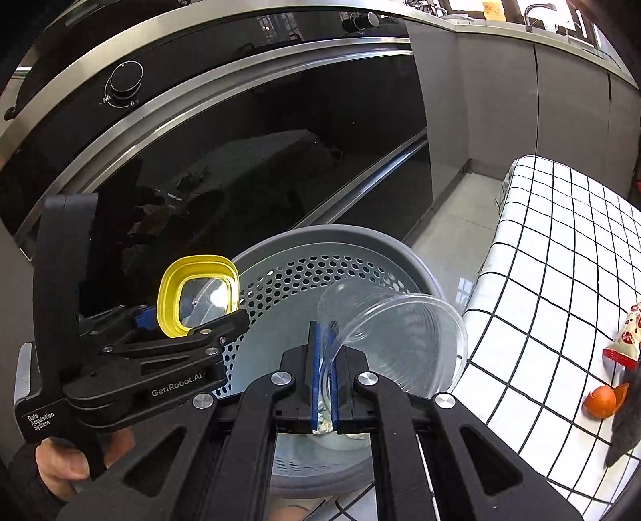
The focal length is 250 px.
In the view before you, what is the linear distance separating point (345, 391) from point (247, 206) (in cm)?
32.9

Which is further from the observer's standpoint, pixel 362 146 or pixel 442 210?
pixel 442 210

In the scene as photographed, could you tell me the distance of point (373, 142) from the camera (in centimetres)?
47.9

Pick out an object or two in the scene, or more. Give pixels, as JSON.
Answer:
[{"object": "checked worktop", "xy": [561, 249]}]

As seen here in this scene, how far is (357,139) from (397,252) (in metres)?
0.34

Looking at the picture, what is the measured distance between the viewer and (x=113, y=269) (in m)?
0.24

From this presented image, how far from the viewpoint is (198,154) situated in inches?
10.36

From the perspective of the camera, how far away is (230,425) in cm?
6.5

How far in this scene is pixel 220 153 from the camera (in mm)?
283

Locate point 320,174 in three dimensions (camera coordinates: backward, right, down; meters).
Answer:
(-0.419, -0.002, -0.178)

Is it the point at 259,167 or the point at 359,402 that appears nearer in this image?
the point at 359,402

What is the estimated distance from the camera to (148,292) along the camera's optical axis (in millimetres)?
286

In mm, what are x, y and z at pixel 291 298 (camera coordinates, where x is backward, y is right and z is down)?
(-340, -42, 35)

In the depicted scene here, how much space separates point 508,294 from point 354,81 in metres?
0.45

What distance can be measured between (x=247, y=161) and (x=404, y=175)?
1.516 ft

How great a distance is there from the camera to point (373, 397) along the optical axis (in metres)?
0.07

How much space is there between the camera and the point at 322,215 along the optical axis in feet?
1.53

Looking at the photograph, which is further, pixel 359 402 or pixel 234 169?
pixel 234 169
